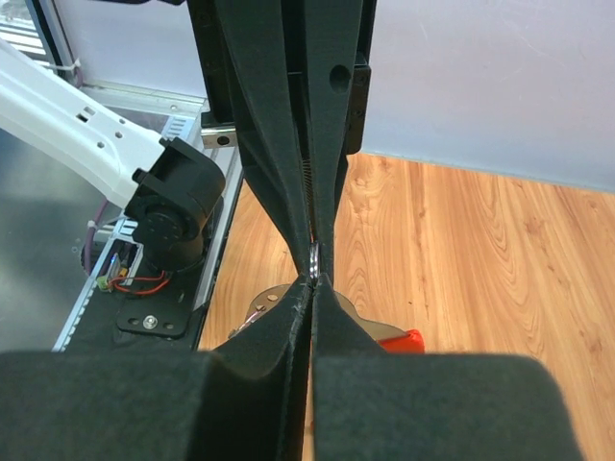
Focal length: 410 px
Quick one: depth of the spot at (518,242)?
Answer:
57.3 centimetres
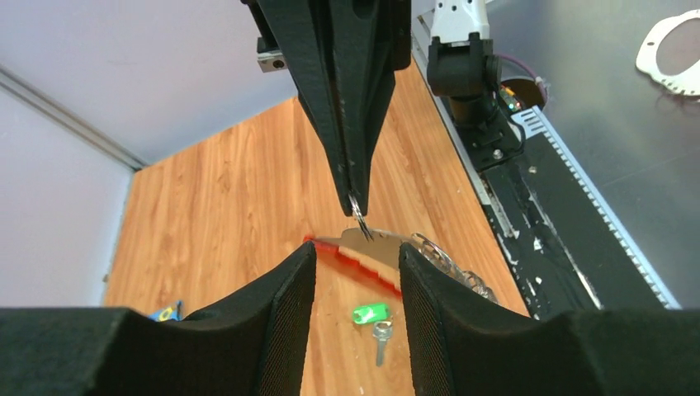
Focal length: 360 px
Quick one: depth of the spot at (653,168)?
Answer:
41.7 centimetres
